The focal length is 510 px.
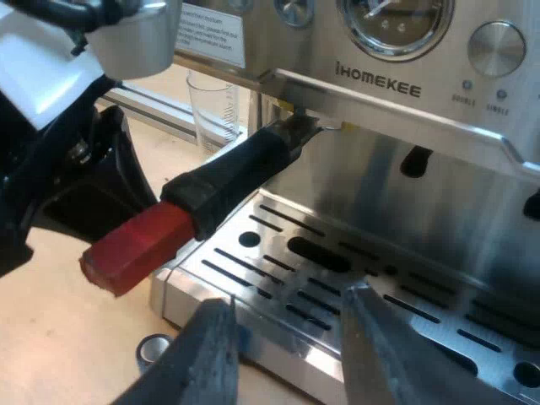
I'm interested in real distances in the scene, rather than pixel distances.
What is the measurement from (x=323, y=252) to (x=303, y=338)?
0.08 meters

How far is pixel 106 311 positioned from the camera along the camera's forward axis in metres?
0.44

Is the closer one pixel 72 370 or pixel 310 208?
pixel 72 370

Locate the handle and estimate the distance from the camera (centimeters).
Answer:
(228,180), 25.3 centimeters

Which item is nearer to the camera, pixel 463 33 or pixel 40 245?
pixel 463 33

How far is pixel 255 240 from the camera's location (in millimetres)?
426

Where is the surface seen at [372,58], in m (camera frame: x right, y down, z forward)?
(0.039, -0.064, 0.216)

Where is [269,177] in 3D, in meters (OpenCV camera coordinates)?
(-0.004, -0.018, 0.274)

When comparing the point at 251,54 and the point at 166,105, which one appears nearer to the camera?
the point at 251,54

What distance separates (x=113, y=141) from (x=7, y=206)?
6.5 cm

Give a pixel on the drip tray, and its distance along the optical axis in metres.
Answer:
(337,292), 0.383 metres

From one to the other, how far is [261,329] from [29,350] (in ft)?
0.63

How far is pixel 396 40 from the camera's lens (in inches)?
8.16

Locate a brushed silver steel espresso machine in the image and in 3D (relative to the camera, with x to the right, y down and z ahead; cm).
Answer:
(380, 176), at (7.7, -2.6, 38.6)

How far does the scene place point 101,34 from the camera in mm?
179

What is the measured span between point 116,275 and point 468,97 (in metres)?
0.16

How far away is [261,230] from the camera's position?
0.43 meters

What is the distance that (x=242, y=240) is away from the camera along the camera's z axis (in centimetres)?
42.6

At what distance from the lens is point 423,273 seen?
1.304ft

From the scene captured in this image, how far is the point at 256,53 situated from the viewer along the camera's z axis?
0.25 meters
